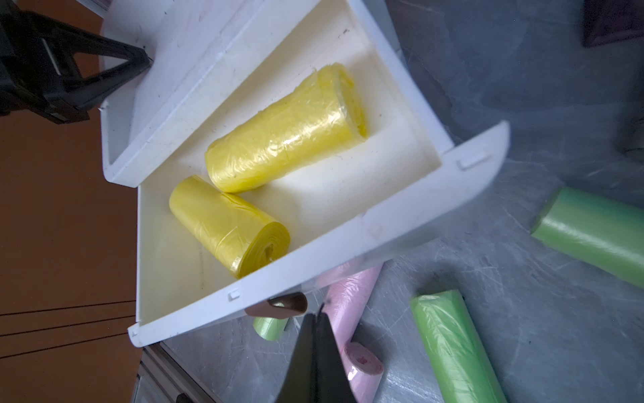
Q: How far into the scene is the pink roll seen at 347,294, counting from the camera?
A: 27.0 cm
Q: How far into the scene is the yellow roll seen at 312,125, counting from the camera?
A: 13.6 cm
